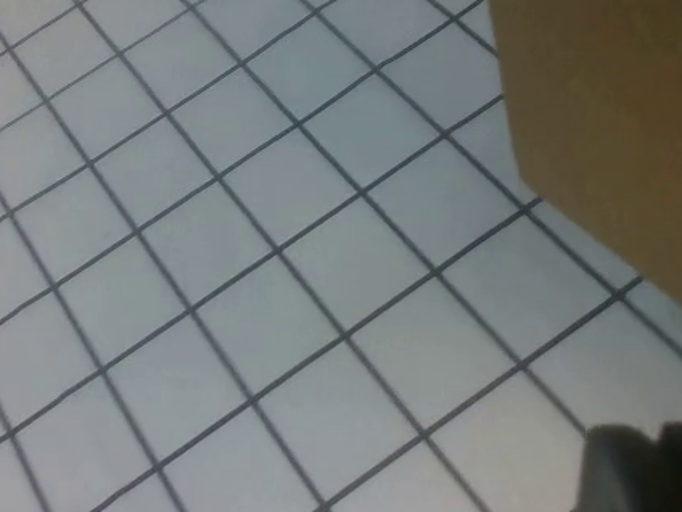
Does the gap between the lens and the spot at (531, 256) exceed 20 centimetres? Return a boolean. true
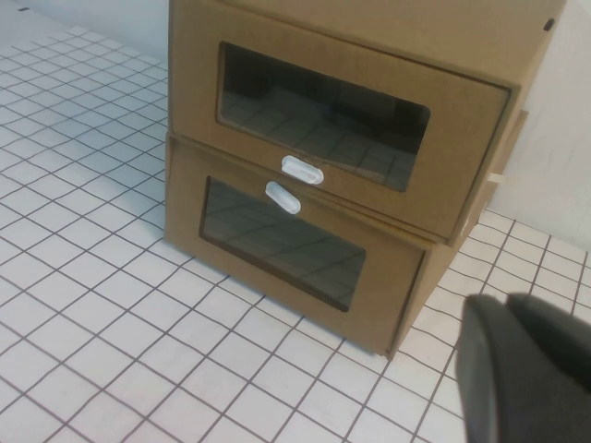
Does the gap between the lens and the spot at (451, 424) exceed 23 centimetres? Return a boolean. true
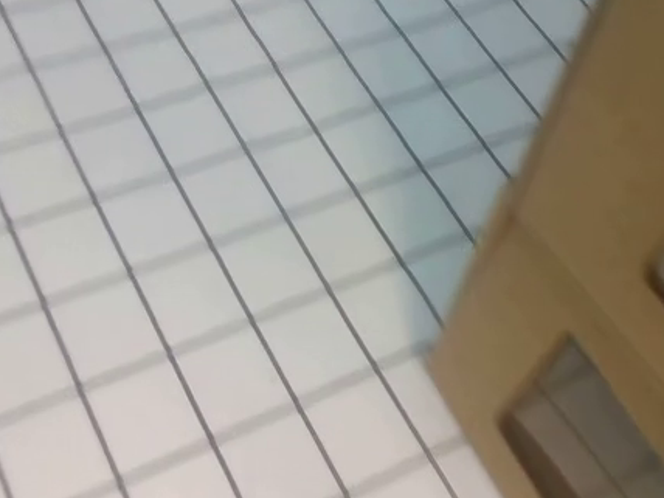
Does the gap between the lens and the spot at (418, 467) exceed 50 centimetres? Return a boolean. false
